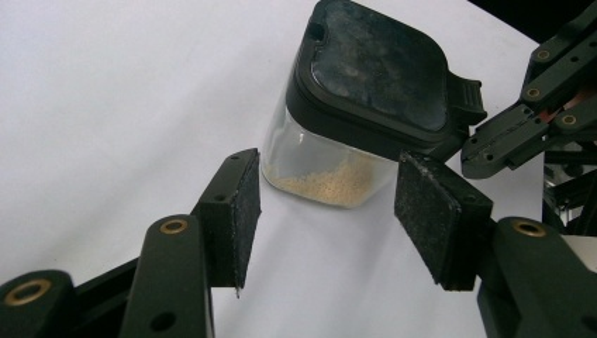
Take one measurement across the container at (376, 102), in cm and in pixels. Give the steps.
True size ≈ 10.4 cm
Opposite edges: (345, 206), (412, 28)
Apparent size = √((412 - 345)² + (206 - 28)²) = 190 px
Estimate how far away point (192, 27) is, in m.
0.236
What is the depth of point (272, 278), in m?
0.166
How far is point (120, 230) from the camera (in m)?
0.156
